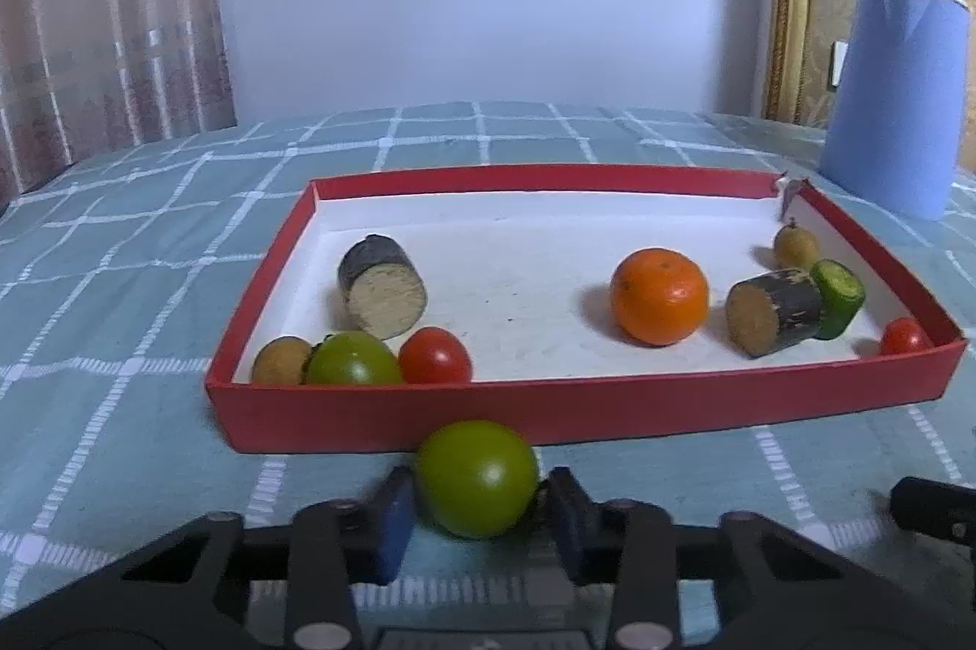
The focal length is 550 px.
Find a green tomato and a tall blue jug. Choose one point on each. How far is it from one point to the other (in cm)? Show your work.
Green tomato: pixel (478, 490), depth ≈ 14.0 cm
Tall blue jug: pixel (893, 96), depth ≈ 34.8 cm
Offset across the image ≈ 45.1 cm
Depth offset = 34.8 - 14.0 = 20.8 cm
Total distance = √(offset across the image² + depth offset²) = √(45.1² + 20.8²) = 49.7 cm
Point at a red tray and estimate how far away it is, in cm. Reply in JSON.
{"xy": [574, 405], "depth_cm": 17.0}
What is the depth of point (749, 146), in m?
0.503
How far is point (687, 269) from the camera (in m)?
0.217
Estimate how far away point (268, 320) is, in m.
0.222
